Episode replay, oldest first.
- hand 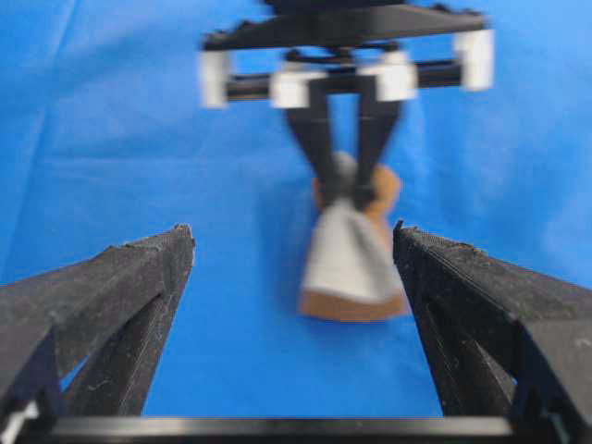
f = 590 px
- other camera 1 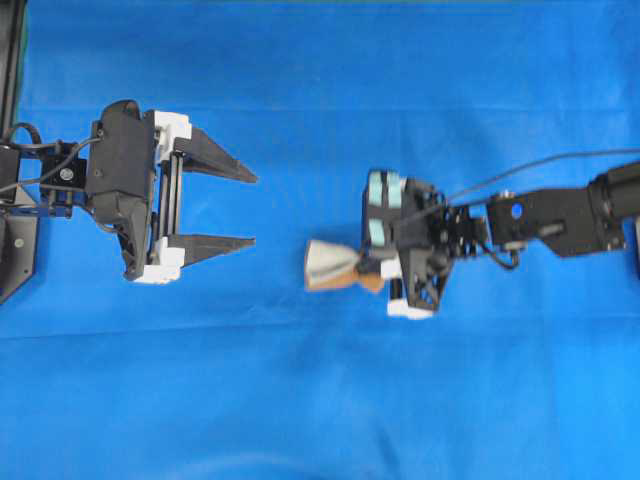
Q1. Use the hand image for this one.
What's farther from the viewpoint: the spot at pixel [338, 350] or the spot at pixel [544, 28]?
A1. the spot at pixel [544, 28]

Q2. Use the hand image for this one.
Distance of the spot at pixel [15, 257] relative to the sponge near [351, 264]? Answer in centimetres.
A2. approx. 21.1 centimeters

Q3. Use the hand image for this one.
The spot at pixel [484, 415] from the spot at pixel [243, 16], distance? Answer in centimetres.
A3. approx. 41.6 centimeters

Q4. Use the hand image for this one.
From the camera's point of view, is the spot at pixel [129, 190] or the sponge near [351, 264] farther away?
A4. the spot at pixel [129, 190]

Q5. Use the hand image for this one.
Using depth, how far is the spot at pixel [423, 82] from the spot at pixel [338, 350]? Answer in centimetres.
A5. approx. 15.0 centimeters

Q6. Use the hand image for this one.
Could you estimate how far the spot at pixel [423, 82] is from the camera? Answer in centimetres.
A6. approx. 27.8 centimeters

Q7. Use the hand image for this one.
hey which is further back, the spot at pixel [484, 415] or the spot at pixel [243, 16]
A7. the spot at pixel [243, 16]

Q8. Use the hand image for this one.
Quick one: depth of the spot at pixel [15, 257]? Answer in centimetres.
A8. approx. 36.7 centimeters

